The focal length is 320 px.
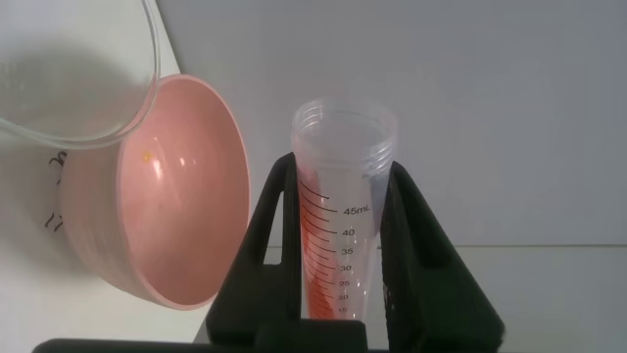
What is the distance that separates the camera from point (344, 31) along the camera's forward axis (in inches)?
10.71

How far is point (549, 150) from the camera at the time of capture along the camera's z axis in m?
0.299

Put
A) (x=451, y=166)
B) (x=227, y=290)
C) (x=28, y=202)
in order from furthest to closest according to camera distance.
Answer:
(x=451, y=166), (x=28, y=202), (x=227, y=290)

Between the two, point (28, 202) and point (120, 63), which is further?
point (120, 63)

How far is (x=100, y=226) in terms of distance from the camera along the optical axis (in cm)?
14.3

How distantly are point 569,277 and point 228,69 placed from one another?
44.7 cm

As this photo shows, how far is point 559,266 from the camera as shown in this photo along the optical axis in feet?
1.197

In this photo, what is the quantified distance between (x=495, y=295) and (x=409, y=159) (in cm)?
23.0

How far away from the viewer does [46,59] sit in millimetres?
182

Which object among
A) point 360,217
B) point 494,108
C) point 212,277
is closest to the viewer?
point 360,217

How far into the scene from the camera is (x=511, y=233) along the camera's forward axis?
1.157 ft

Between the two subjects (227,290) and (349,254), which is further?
(349,254)

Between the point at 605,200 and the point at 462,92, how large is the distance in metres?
0.190

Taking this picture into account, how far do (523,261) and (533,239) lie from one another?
0.111 feet

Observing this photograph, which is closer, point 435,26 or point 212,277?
point 212,277

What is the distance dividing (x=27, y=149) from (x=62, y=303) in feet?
0.293

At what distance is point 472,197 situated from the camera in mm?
338

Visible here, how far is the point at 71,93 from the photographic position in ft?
0.640

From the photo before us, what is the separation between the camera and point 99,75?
0.217m

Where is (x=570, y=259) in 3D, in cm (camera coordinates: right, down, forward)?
(29.5, 9.0, 35.8)

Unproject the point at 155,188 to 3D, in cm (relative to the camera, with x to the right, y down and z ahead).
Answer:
(-11.4, 0.6, 23.2)

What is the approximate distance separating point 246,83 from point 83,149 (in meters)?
0.184

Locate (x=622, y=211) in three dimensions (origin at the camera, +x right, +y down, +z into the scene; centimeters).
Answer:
(31.5, 3.2, 31.8)
